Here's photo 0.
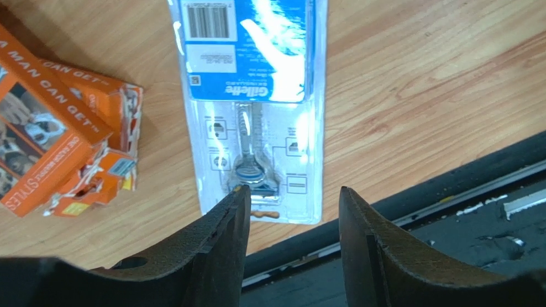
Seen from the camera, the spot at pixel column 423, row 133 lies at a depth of 25.6 cm.
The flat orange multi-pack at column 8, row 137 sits 24.8 cm from the camera.
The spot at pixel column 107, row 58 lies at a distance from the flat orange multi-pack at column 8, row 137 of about 8.3 cm.
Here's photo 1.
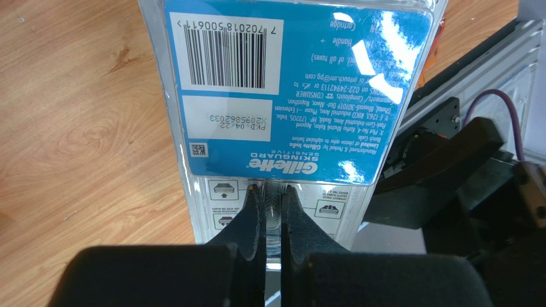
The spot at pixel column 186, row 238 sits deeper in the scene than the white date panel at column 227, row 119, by 20.2 cm.
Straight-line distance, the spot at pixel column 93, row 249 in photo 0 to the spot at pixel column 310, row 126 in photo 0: 25.7 cm.
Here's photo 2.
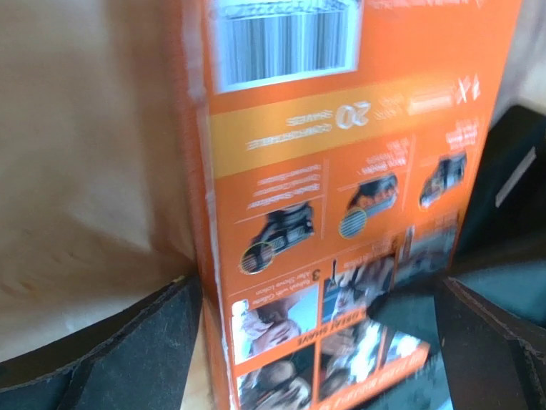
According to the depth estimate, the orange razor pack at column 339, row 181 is 12.6 cm from the camera.
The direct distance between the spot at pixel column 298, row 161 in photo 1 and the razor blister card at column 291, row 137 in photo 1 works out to 1.2 cm.
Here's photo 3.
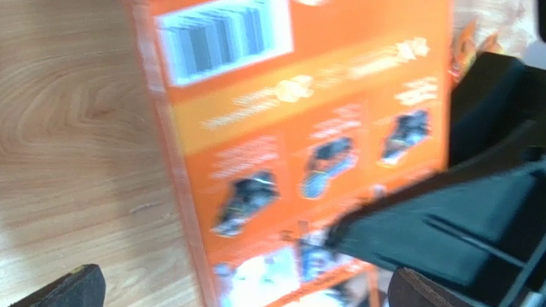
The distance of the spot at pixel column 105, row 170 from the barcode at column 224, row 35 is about 14.1 cm.
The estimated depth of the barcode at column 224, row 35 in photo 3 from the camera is 14.0 cm.
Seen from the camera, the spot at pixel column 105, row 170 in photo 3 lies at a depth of 25.7 cm.
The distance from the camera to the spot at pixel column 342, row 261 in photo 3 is 18.9 cm.
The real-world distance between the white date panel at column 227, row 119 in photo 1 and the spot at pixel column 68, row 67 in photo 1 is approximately 17.2 cm.
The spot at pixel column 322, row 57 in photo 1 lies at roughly 9.0 cm from the camera.
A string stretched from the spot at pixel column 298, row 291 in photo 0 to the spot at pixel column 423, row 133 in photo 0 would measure 19.8 cm.
